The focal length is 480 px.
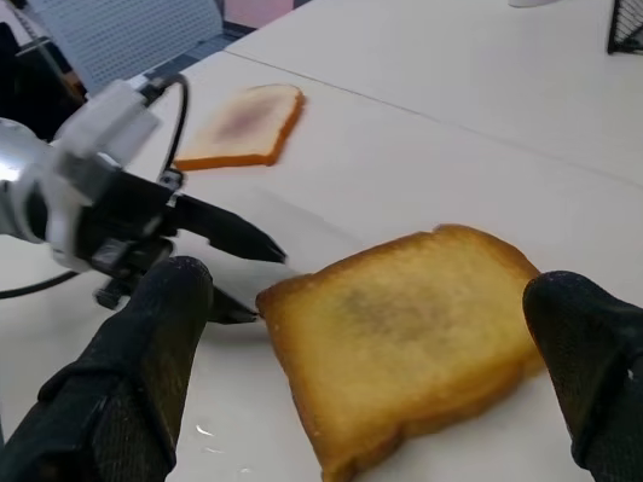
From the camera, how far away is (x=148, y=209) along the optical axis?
260 millimetres

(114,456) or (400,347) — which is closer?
(114,456)

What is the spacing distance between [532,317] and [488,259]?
16.2 centimetres

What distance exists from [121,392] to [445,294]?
0.660 ft

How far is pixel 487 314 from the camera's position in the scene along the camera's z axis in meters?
0.226

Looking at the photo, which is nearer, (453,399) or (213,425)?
(453,399)

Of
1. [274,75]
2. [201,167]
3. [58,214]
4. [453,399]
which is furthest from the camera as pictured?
[274,75]

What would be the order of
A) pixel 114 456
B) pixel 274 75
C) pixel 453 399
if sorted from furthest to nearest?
pixel 274 75 → pixel 453 399 → pixel 114 456

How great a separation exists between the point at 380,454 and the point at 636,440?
154 millimetres

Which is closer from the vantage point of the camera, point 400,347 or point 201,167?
point 400,347

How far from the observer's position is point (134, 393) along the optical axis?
0.217ft

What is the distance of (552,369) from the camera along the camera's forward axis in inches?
3.59

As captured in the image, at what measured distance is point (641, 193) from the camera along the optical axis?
11.37 inches

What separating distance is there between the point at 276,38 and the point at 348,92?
261 mm

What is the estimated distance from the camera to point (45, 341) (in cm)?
32.5

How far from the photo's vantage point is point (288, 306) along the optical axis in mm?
261

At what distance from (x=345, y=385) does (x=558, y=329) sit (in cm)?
13.6

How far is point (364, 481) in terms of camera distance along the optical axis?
0.200 m

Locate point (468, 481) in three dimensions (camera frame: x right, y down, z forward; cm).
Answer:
(6.0, 9.8, 19.0)

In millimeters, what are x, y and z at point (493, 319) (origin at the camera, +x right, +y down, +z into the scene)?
(81, 37, 222)

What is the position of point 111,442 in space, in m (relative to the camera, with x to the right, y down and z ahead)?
(-0.027, 0.026, 0.060)

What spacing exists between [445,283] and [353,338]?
5.8 cm

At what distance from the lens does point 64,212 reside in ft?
0.791
